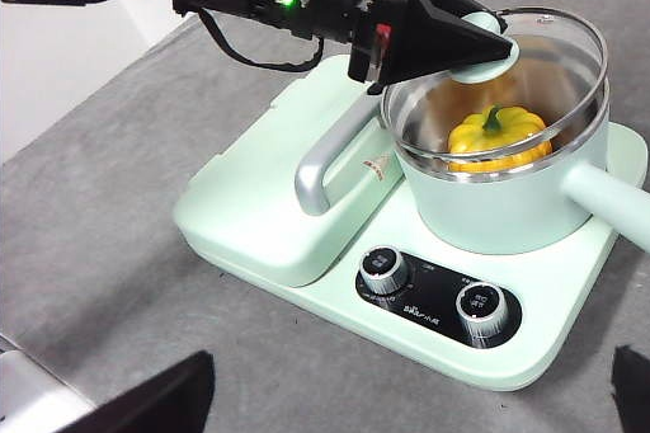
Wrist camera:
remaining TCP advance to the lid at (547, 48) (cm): 33.9
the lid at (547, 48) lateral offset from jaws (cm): right: 10.0
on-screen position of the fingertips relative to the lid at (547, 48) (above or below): below
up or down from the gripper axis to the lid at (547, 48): up
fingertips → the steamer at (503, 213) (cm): 27.6
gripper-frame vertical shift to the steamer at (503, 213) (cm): down: 5.8
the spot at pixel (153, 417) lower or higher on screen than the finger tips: lower
